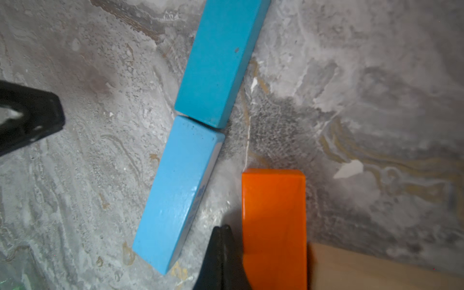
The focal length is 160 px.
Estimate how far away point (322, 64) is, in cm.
8.1
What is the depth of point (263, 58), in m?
0.090
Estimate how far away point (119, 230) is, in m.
0.127
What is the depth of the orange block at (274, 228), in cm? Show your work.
Physical size ≈ 2.7 cm
Edge pixels: (242, 230), (305, 228)
Apparent size = √((305 − 242)² + (230 − 228)²) = 63 px
Distance from the camera = focal length × physical size / apparent size = 160 × 2.7 / 63 = 6.9 cm
